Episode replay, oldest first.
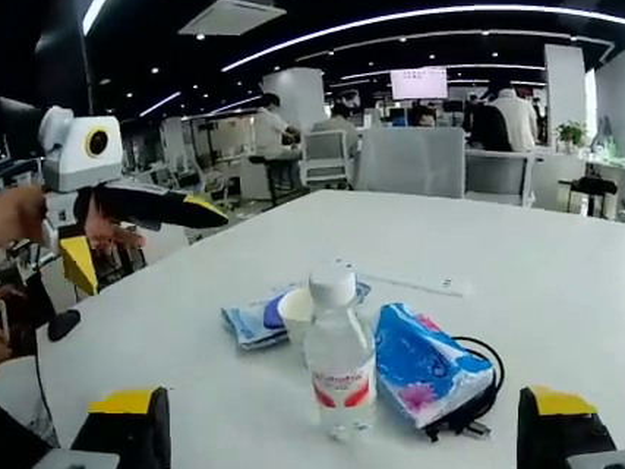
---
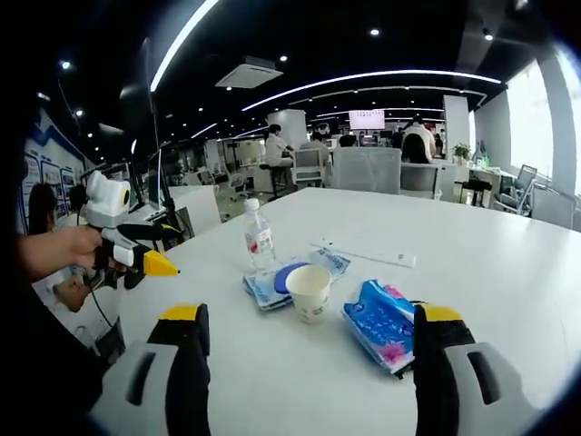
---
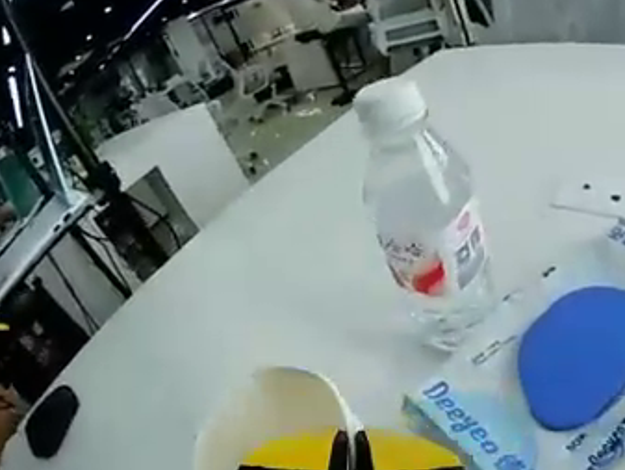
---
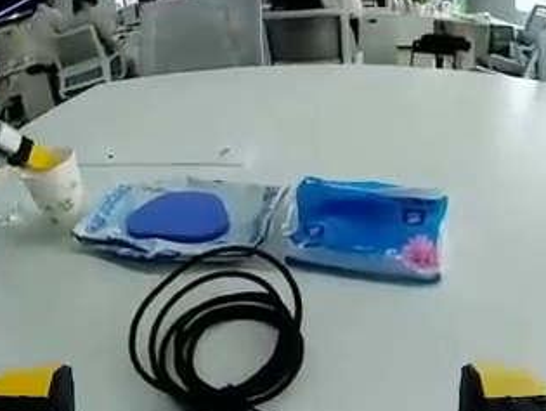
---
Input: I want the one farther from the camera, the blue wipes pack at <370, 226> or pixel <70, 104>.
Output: pixel <70, 104>
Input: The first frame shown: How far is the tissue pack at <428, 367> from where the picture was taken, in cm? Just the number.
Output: 27.0
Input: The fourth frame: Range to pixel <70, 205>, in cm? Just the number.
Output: 39.0
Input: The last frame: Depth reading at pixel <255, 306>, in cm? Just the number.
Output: 27.7
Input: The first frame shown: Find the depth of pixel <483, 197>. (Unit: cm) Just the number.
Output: 153.6
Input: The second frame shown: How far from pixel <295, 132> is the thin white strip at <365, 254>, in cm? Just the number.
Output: 581.3
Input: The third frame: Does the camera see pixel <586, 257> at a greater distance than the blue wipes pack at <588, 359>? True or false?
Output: True
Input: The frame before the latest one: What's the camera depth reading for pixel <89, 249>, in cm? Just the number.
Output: 146.0
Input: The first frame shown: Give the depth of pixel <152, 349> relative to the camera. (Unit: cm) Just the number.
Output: 43.4
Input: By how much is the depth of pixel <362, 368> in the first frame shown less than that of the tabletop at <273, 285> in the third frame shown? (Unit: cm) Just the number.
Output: 19.5
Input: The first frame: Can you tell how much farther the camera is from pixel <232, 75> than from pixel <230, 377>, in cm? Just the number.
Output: 524.3
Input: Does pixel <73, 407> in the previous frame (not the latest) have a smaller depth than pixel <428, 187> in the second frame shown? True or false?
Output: True
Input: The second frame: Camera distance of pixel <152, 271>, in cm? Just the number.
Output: 16.6
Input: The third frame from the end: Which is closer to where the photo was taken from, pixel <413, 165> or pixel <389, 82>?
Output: pixel <413, 165>
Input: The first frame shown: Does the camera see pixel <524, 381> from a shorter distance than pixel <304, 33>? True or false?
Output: True
